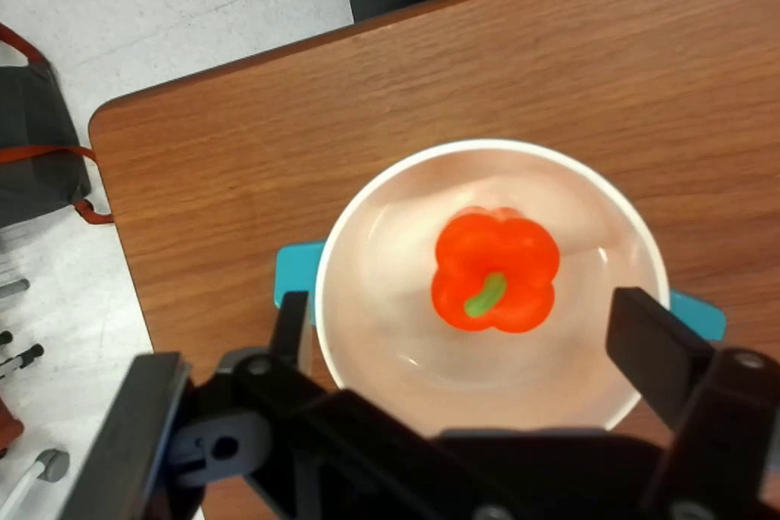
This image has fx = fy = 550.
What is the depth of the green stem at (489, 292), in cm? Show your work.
Actual size ≈ 2.0 cm
Opposite edges: (469, 316), (504, 276)
Size in the image = √((504 − 469)² + (316 − 276)²) = 53 px
Depth = focal length × actual size / size in the image = 550 × 2.0 / 53 = 20.8 cm
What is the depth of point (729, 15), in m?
0.230
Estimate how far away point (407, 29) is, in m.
0.252
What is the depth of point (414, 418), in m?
0.231
